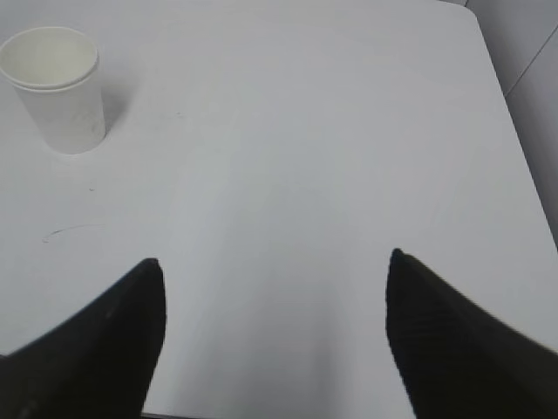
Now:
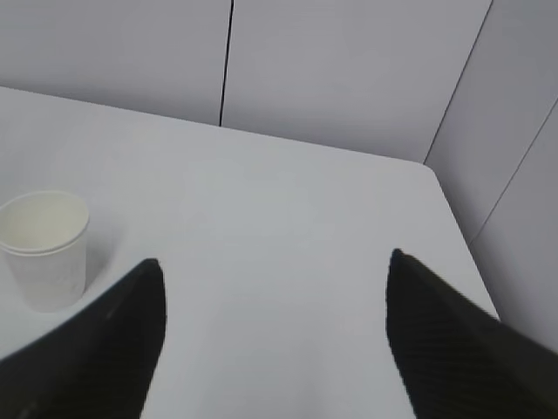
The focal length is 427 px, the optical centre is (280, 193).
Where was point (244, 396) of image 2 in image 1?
[267, 232]
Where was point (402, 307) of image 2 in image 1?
on the gripper
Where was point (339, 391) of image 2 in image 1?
[359, 230]
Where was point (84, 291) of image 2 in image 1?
[104, 135]
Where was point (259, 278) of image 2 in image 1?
[280, 126]
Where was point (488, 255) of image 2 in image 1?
[525, 105]
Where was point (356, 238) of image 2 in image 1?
[384, 87]
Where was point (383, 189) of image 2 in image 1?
[417, 34]
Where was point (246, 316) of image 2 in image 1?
[268, 162]
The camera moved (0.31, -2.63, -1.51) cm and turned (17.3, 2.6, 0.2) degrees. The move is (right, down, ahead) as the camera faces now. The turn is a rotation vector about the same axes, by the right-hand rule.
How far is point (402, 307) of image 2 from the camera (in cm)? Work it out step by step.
Same point in image 1: it moves with the camera, so can't triangulate
Estimated depth ≈ 10.9 cm
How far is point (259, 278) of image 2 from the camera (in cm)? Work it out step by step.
Same point in image 1: (280, 126)
Lens distortion: small
Corrected for the turn = (280, 126) rotated by (-17.3, -2.6, -0.2) degrees = (260, 256)
Disparity in y = 256 − 278 = -22 px
Pixels from centre = 256 − 193 = 63 px
Depth = (focal length × move down − pixels from centre × move ahead) / disparity = (427 × (-2.63) − 63 × (-1.51)) / (-22) = (-1123.01 − (-95.13)) / (-22) = -1027.88 / (-22) = 46.7 cm
